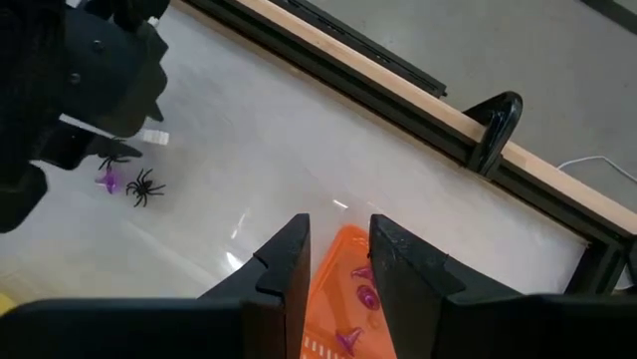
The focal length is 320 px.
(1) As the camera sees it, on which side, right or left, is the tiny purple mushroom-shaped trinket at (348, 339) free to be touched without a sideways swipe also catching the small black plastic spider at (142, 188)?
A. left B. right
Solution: B.
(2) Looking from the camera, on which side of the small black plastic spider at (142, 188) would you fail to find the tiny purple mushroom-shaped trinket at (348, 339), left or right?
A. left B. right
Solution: A.
